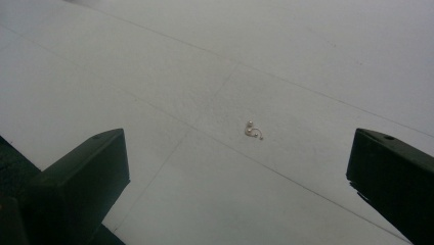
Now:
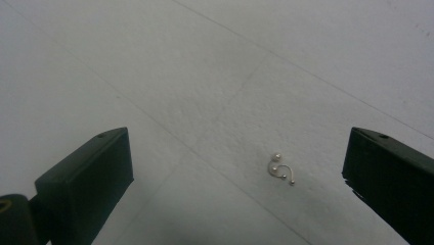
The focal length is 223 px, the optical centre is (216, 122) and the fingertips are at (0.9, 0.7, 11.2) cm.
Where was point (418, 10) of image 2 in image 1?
[327, 33]
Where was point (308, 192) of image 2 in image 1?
[272, 142]
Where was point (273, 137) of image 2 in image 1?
[246, 113]
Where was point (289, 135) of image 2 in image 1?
[256, 110]
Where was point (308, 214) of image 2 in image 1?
[274, 155]
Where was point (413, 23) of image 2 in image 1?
[325, 40]
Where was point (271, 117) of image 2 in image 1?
[244, 101]
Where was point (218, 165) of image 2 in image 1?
[211, 134]
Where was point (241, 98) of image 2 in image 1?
[222, 92]
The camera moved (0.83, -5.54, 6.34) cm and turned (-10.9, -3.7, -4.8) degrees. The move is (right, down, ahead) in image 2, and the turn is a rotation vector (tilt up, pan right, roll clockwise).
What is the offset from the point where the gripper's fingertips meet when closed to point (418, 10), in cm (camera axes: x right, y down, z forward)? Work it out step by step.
Match in image 1: (327, 33)
Lens distortion: small
With the camera's turn undone = (327, 33) rotated by (10.9, 3.7, 4.8) degrees = (368, -14)
Disparity in x = 368 − 418 = -50 px
Pixels from centre = 368 − 216 = 152 px
Depth = (focal length × move right − pixels from centre × move ahead) ÷ disparity = (223 × 0.83 − 152 × 6.34) ÷ (-50) = (185.09 − 963.68) ÷ (-50) = -778.59 ÷ (-50) = 15.6 cm
Right of the camera = (x − centre x) × depth ÷ focal length = (418 − 216) × 15.6 ÷ 223 = 14.1 cm
Down from the camera = (y − centre y) × depth ÷ focal length = (10 − 122) × 15.6 ÷ 223 = -7.8 cm
Offset = (right, down, depth) − fingertips = (14.1, -7.8, 15.6) − (0.9, 0.7, 11.2) = (13.2, -8.5, 4.4) cm
Between the fingers? no
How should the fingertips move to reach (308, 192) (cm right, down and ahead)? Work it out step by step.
Match in image 1: (272, 142)
Lens distortion: small
With the camera's turn undone = (272, 142) rotated by (10.9, 3.7, 4.8) degrees = (287, 105)
Disparity in y = 105 − 192 = -87 px
Pixels from centre = 105 − 122 = -17 px
Depth = (focal length × move down − pixels from centre × move ahead) ÷ disparity = (223 × (-5.54) − (-17) × 6.34) ÷ (-87) = (-1235.42 − (-107.78)) ÷ (-87) = -1127.64 ÷ (-87) = 13.0 cm
Right of the camera = (x − centre x) × depth ÷ focal length = (308 − 216) × 13.0 ÷ 223 = 5.4 cm
Down from the camera = (y − centre y) × depth ÷ focal length = (192 − 122) × 13.0 ÷ 223 = 4.1 cm
Offset = (right, down, depth) − fingertips = (5.4, 4.1, 13.0) − (0.9, 0.7, 11.2) = (4.5, 3.4, 1.8) cm
Between the fingers? no
